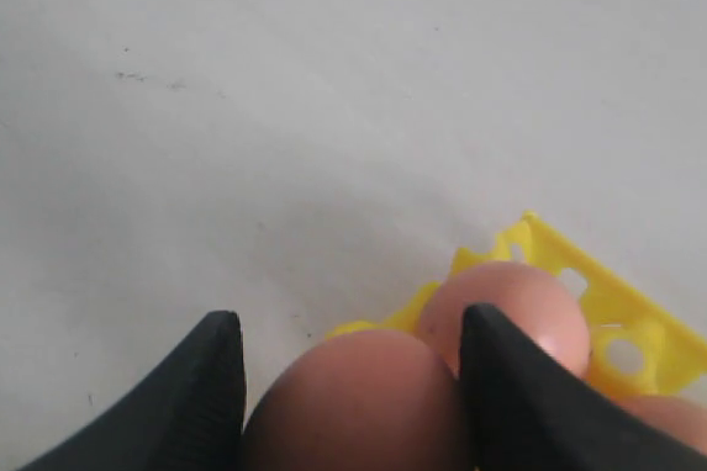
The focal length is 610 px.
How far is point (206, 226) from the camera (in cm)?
24.4
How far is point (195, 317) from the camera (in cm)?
22.3
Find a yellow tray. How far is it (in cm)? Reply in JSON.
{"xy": [674, 361], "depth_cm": 18.2}
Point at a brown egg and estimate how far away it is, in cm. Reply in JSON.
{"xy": [362, 424], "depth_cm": 9.4}
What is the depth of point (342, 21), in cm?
30.8
